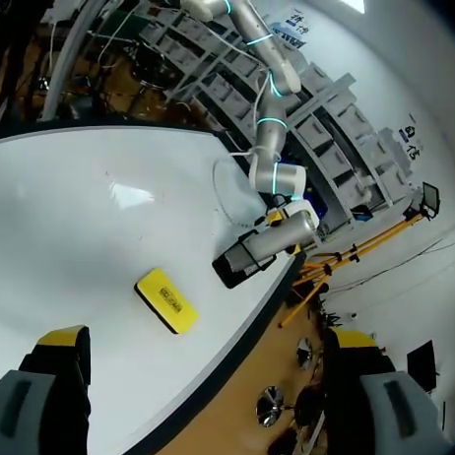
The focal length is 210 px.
[request] The eraser — real length?
[A] 4.3 inches
[B] 2.2 inches
[C] 8.6 inches
[reply] A
[request] What distance is the eraser from the camera at?
[A] 17.9 inches
[B] 8.5 inches
[C] 25.9 inches
[D] 12.4 inches
[reply] D
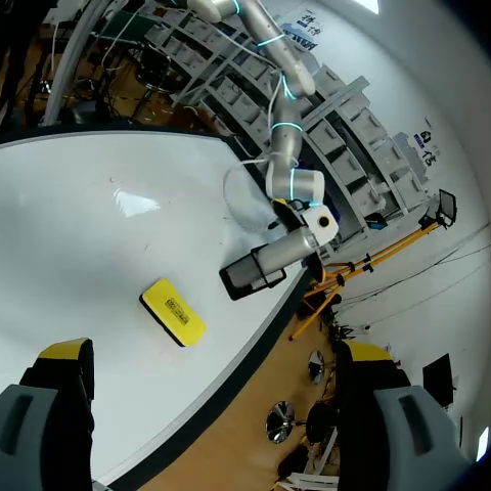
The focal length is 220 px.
[request] What distance is the eraser from the camera at?
[A] 5.8 inches
[B] 12.4 inches
[C] 18.1 inches
[D] 8.5 inches
[reply] B
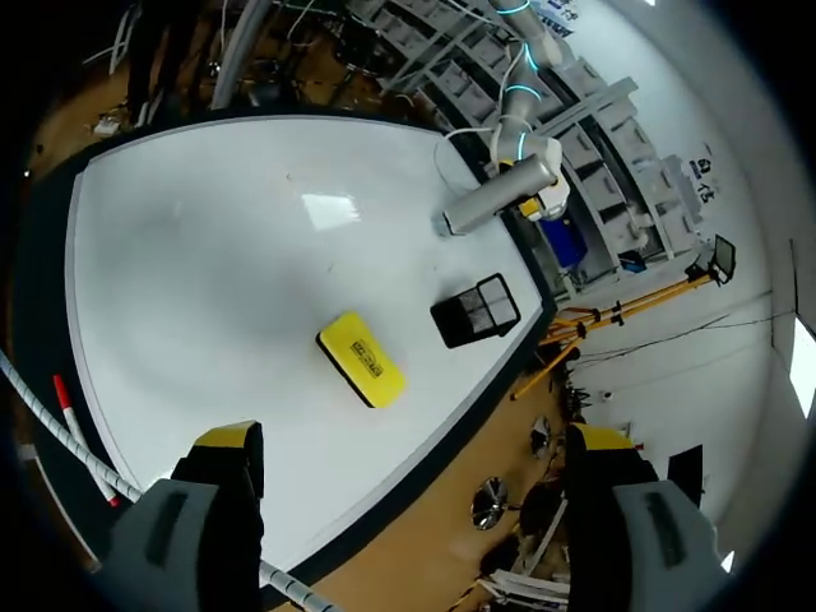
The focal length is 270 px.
[request] What distance is the holder from the camera at?
[A] 30.2 inches
[B] 13.8 inches
[reply] B
